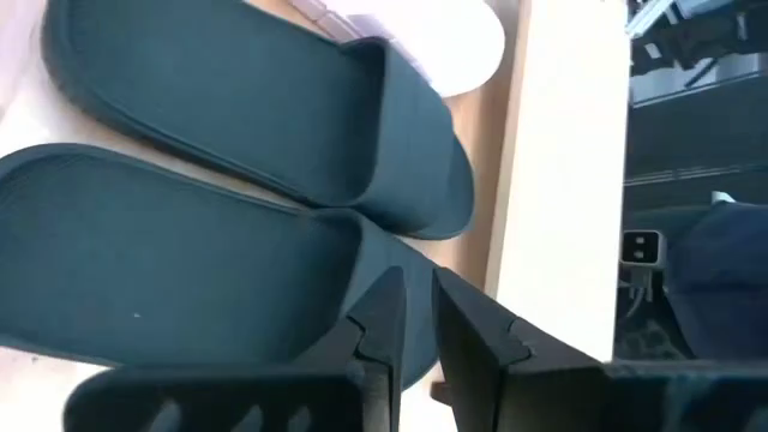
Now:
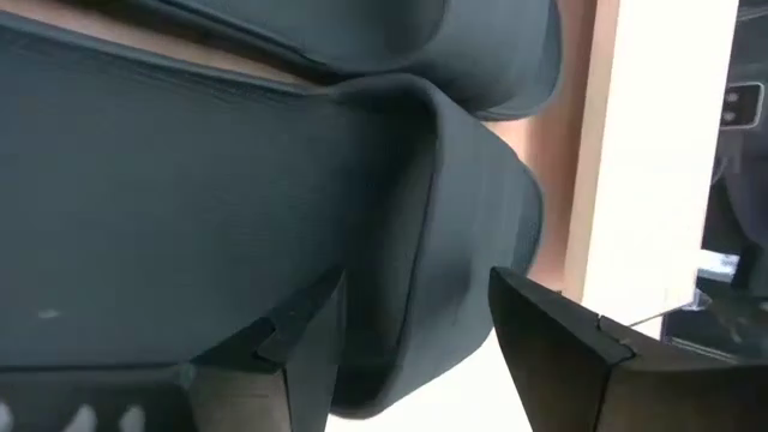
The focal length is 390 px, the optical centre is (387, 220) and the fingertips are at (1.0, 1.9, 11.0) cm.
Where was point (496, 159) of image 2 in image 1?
[406, 262]
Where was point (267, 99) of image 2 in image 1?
[274, 215]
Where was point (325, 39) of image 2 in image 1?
[311, 184]
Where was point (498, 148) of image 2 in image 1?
[409, 255]
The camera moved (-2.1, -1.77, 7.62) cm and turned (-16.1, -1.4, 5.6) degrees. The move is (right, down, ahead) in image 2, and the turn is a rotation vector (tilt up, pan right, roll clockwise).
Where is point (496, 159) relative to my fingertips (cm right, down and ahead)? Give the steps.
Match in image 1: (406, 262)
Lens distortion: small
Without the rotation = (406, 262) rotated by (16.1, 1.4, -5.6) degrees = (414, 149)
Shift in x = 414 - 496 = -82 px
Pixels from centre = 414 - 387 = 27 px
Depth = (focal length · move right - pixels from centre · move ahead) / shift = (390 · (-2.1) - 27 · 7.62) / (-82) = (-819 - 205.74) / (-82) = -1024.74 / (-82) = 12.5 cm
Right of the camera = (x - centre x) · depth / focal length = (496 - 387) · 12.5 / 390 = 3.5 cm
Down from the camera = (y - centre y) · depth / focal length = (159 - 220) · 12.5 / 390 = -2.0 cm
From the fingertips = (right, down, depth) - fingertips = (3.5, -2.0, 12.5) - (1.0, 1.9, 11.0) = (2.5, -3.9, 1.5) cm
Between the fingers? no
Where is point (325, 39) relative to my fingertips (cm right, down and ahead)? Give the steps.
Match in image 1: (311, 184)
Lens distortion: small
Without the rotation = (311, 184) rotated by (16.1, 1.4, -5.6) degrees = (307, 76)
Shift in y = 76 - 39 = 37 px
Pixels from centre = 76 - 220 = -144 px
Depth = (focal length · move down - pixels from centre · move ahead) / shift = (390 · (-1.77) - (-144) · 7.62) / 37 = (-690.3 - (-1097.28)) / 37 = 406.98 / 37 = 11.0 cm
Right of the camera = (x - centre x) · depth / focal length = (325 - 387) · 11.0 / 390 = -1.7 cm
Down from the camera = (y - centre y) · depth / focal length = (39 - 220) · 11.0 / 390 = -5.1 cm
From the fingertips = (right, down, depth) - fingertips = (-1.7, -5.1, 11.0) - (1.0, 1.9, 11.0) = (-2.7, -7.0, 0.0) cm
Between the fingers? no
